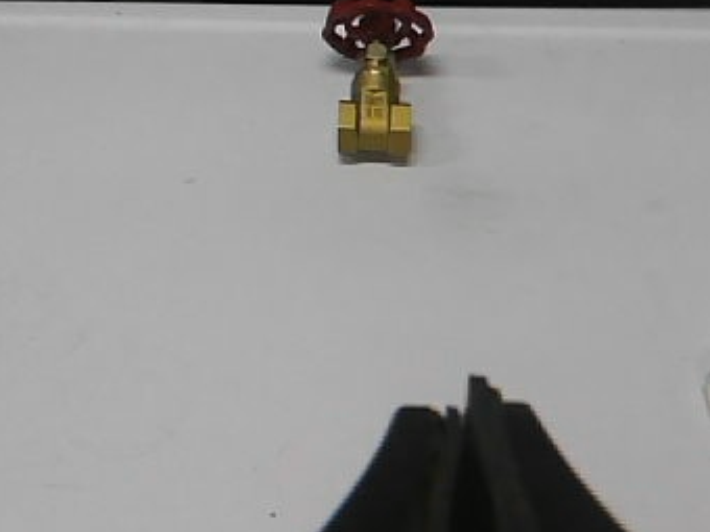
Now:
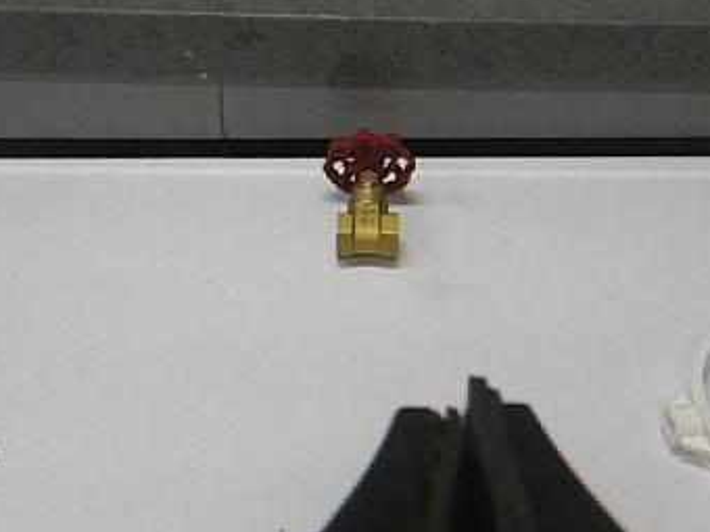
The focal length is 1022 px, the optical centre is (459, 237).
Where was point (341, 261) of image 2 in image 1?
[343, 158]
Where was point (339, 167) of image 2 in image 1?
[341, 31]
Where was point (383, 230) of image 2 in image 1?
[392, 124]
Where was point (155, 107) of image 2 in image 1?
out of view
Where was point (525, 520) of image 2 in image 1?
on the gripper
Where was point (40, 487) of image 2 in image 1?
[1, 457]
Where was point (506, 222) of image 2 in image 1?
[538, 102]
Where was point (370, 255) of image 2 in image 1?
[377, 153]
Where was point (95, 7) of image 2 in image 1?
out of view
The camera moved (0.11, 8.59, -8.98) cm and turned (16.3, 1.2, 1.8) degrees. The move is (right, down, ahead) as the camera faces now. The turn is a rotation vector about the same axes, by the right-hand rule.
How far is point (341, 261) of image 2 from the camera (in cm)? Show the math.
Same point in image 1: (343, 158)
Lens distortion: small
With the camera's turn undone = (343, 158) rotated by (-16.3, -1.2, -1.8) degrees = (321, 456)
Shift in y = 456 - 261 = 195 px
Pixels from centre = 456 - 237 = 219 px
Depth = (focal length · move down - pixels from centre · move ahead) / shift = (1022 · 8.59 - 219 · (-8.98)) / 195 = (8778.98 - (-1966.62)) / 195 = 10745.6 / 195 = 55.1 cm
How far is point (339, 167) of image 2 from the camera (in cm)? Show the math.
Same point in image 1: (341, 31)
Lens distortion: small
With the camera's turn undone = (341, 31) rotated by (-16.3, -1.2, -1.8) degrees = (319, 329)
Shift in y = 329 - 167 = 162 px
Pixels from centre = 329 - 237 = 92 px
Depth = (focal length · move down - pixels from centre · move ahead) / shift = (1022 · 8.59 - 92 · (-8.98)) / 162 = (8778.98 - (-826.16)) / 162 = 9605.14 / 162 = 59.3 cm
